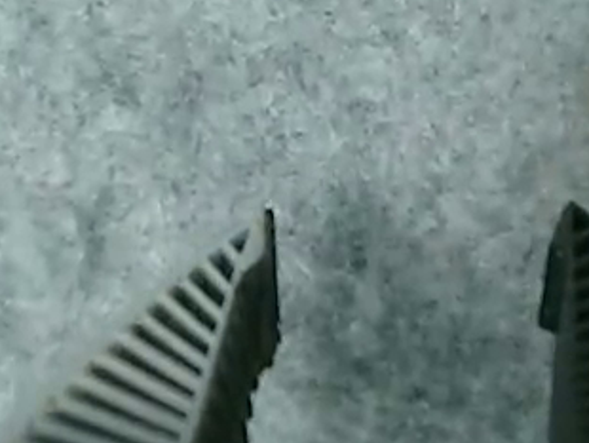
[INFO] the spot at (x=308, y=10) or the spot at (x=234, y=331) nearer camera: the spot at (x=234, y=331)
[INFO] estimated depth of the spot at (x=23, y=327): 15.4 cm
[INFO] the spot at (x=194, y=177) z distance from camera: 15.4 cm
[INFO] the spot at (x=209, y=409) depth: 9.6 cm
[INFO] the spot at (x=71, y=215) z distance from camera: 15.3 cm
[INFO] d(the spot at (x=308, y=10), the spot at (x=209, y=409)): 8.3 cm
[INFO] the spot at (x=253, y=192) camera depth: 15.5 cm
